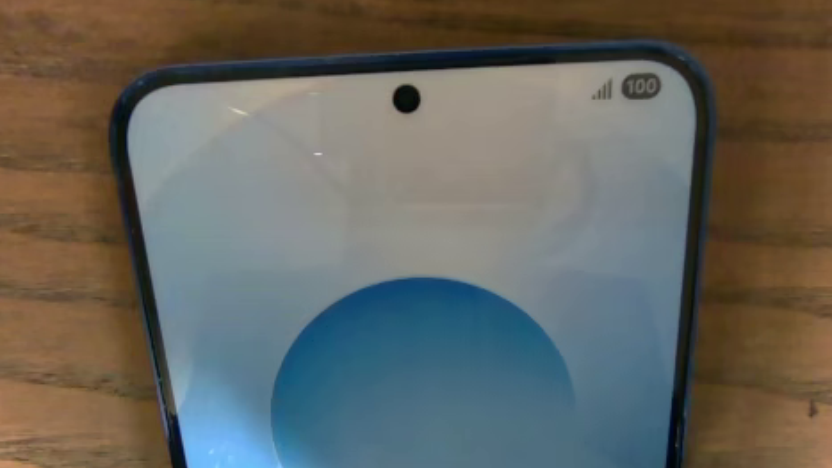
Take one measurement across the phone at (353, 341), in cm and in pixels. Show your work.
Real size ≈ 7.2 cm
Opposite edges: (151, 348), (691, 331)
Size in pixels = √((691 − 151)² + (348 − 331)²) = 540 px
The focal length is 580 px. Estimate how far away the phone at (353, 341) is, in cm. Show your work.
Distance = focal length × real size / size in pixels = 580 × 7.2 / 540 = 7.7 cm
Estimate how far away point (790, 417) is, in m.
0.09
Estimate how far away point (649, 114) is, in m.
0.07
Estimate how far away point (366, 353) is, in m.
0.08
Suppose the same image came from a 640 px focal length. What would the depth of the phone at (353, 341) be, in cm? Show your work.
Distance = focal length × real size / size in pixels = 640 × 7.2 / 540 = 8.5 cm
